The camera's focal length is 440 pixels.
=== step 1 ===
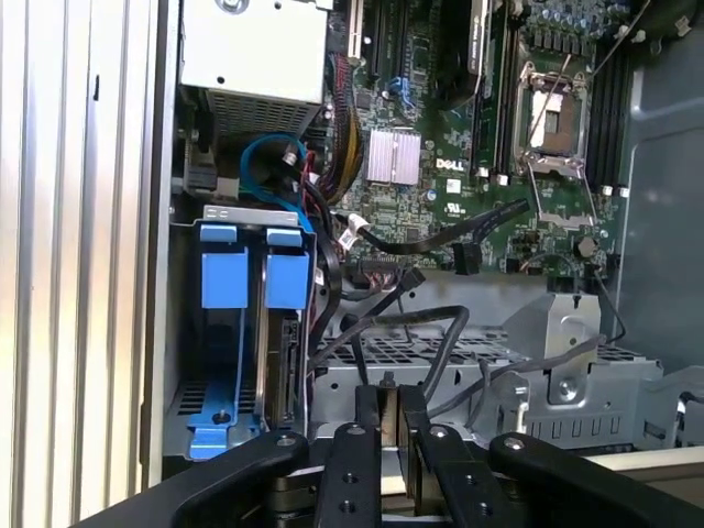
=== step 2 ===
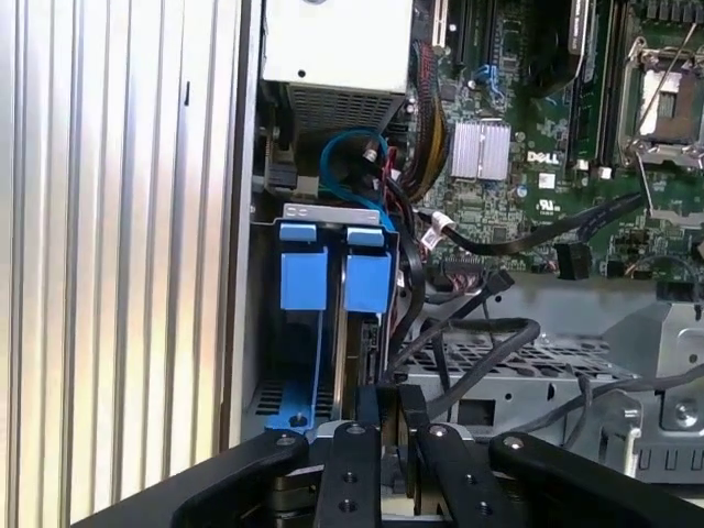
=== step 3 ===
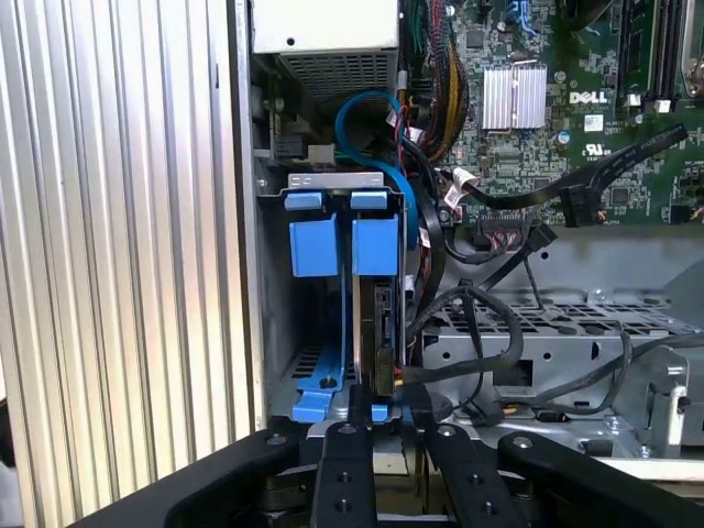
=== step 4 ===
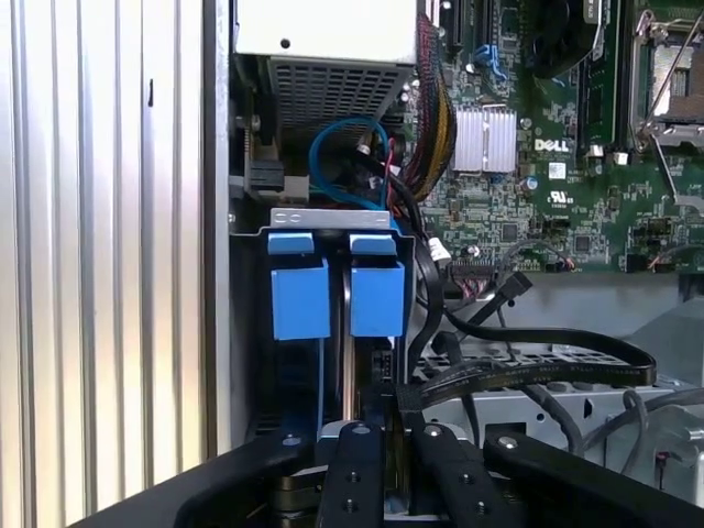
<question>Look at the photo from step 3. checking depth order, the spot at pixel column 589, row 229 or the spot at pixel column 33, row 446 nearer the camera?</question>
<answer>It looks like the spot at pixel column 589, row 229 is nearer.</answer>
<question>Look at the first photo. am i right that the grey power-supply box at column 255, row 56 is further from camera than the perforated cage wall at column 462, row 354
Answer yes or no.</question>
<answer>No</answer>
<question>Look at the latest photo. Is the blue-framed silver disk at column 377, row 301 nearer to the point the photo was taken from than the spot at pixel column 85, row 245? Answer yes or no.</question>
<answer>Yes</answer>
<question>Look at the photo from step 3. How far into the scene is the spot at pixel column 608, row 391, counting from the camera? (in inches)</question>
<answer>The spot at pixel column 608, row 391 sits about 10.1 inches away.</answer>
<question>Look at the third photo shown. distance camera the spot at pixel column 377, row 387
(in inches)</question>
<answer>The spot at pixel column 377, row 387 sits about 8.5 inches away.</answer>
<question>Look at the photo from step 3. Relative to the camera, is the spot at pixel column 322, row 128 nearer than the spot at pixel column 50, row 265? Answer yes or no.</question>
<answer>Yes</answer>
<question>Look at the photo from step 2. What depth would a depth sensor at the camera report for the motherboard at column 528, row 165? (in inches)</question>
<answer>That's 13.5 inches.</answer>
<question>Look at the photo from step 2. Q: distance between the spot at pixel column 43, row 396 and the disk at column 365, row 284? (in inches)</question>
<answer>I get 12.0 inches.</answer>
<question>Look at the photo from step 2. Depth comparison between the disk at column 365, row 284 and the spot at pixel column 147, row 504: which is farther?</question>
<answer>Looks like the disk at column 365, row 284.</answer>
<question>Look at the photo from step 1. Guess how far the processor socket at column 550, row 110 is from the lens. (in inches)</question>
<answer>The camera is 15.7 inches from the processor socket at column 550, row 110.</answer>
